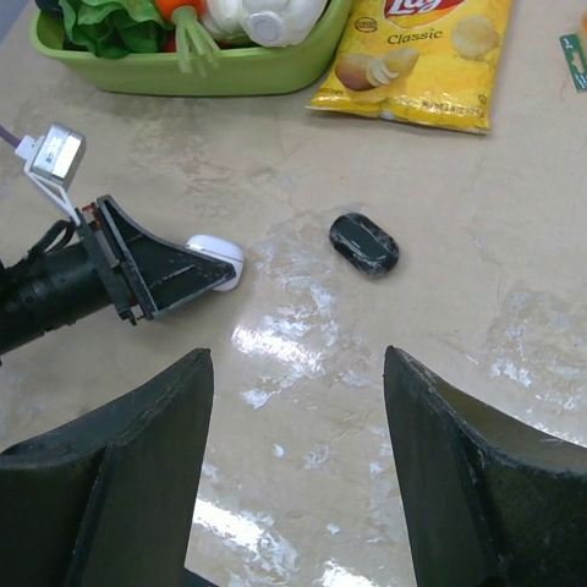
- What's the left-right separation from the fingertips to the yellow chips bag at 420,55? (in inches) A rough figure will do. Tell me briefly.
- Measured left/right from the fingertips, the yellow chips bag at 420,55 sits 4 inches right.
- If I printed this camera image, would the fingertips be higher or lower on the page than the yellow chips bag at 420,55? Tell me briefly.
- The fingertips are lower in the camera image.
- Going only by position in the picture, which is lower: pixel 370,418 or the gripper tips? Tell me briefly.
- Pixel 370,418 is lower in the picture.
